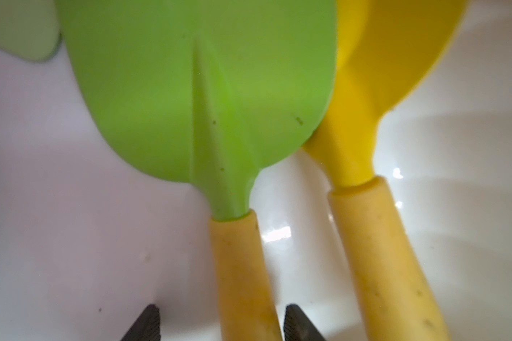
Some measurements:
wrist view, fingers at the yellow shovel seen at (398,270), up or down?
In the gripper's camera frame, the direction toward the yellow shovel seen at (398,270) is up.

wrist view, fingers at the green shovel seen at (204,94), up or down?
In the gripper's camera frame, the direction toward the green shovel seen at (204,94) is up.

Could you tell me how far to the left or right the yellow shovel seen at (398,270) is from the fingers?
The left/right displacement of the yellow shovel seen at (398,270) relative to the tool tip is 49 mm right.

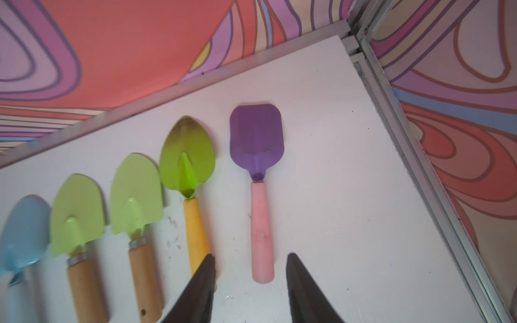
wrist view, fingers at the purple shovel seen at (256,134), up or down?
In the gripper's camera frame, the direction toward the purple shovel seen at (256,134) is up.

Could you tell me how far to the left or right the purple shovel seen at (256,134) is from the fingers?
The left/right displacement of the purple shovel seen at (256,134) relative to the tool tip is 4 mm right.

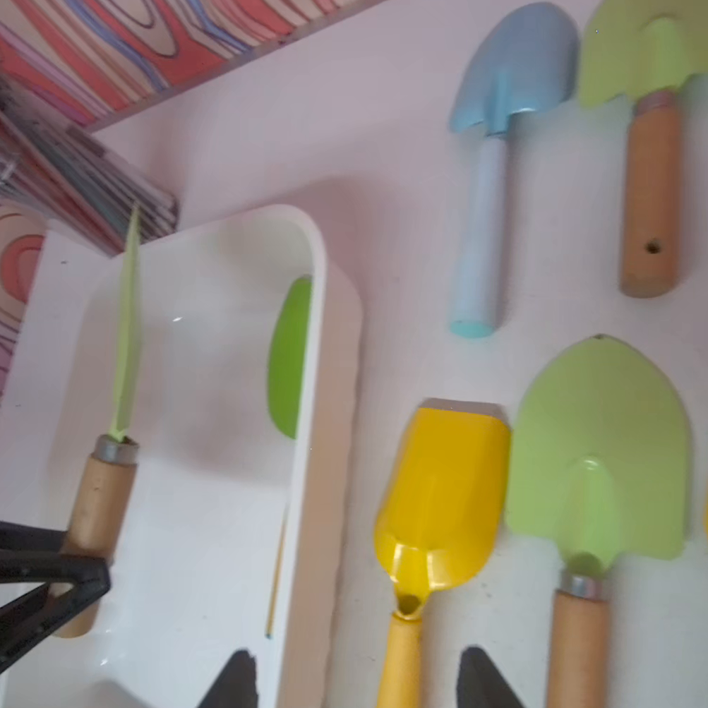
Could you tell me how far to the left or right the yellow scoop seen at (441,497) is from the fingers?
The left/right displacement of the yellow scoop seen at (441,497) relative to the tool tip is 42 mm right.

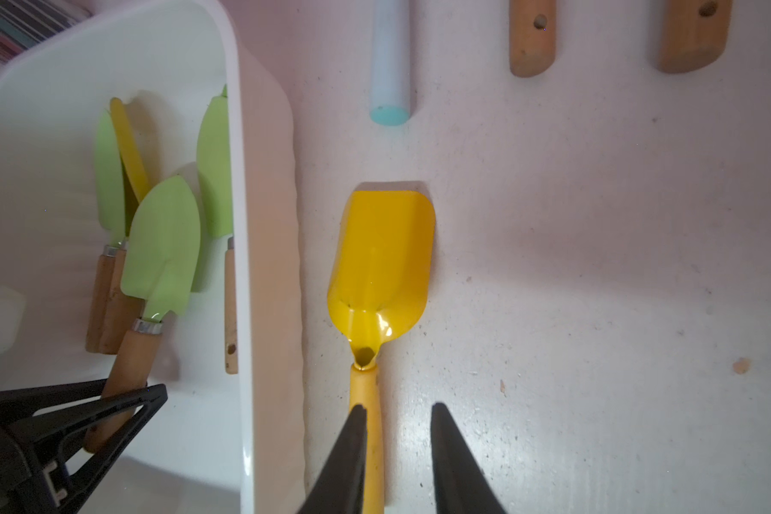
Could you tell me how far to the left or right the yellow shovel seen at (383,258) is from the fingers?
The left/right displacement of the yellow shovel seen at (383,258) relative to the tool tip is 11 mm left.

